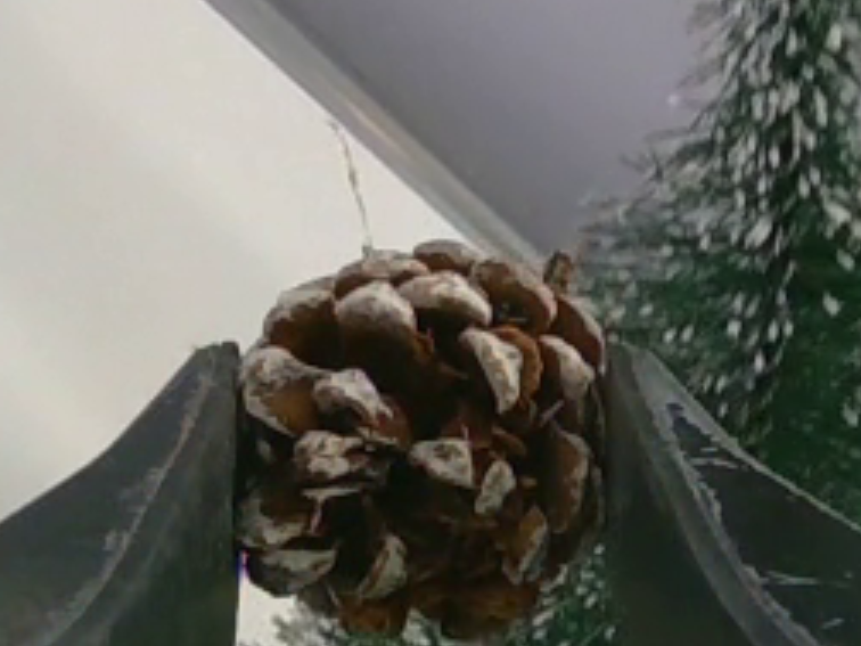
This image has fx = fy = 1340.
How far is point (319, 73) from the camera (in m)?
0.692
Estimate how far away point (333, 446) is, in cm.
12.0
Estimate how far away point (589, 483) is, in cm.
13.4
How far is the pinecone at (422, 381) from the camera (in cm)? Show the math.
Actual span ~ 4.0 cm
Edges: (416, 619), (427, 243)
Span in pixels = sqrt((427 - 416)**2 + (619 - 243)**2) = 376 px
Distance from the camera = focal length * actual span / span in pixels = 1340 * 4.0 / 376 = 14.3 cm
